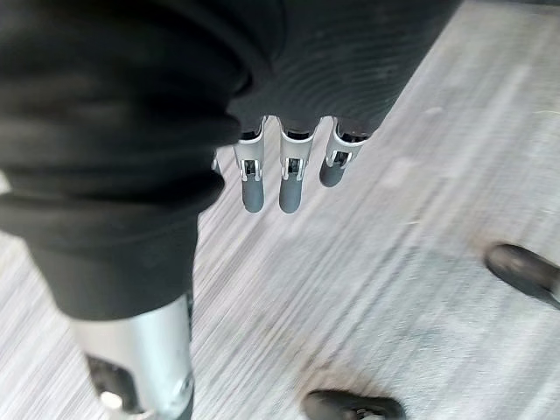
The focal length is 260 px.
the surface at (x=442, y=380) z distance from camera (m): 0.466
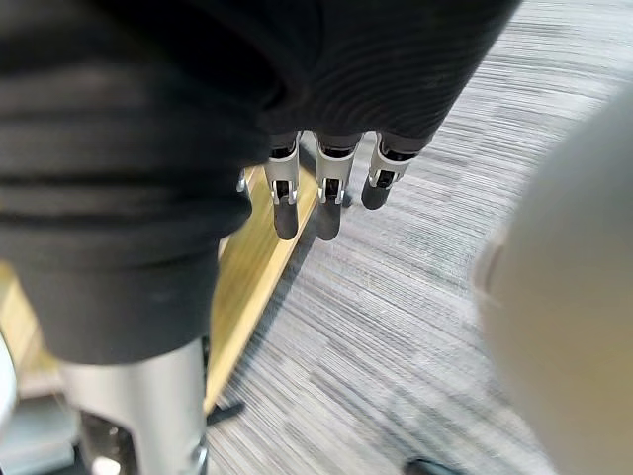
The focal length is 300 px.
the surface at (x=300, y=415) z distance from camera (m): 0.637
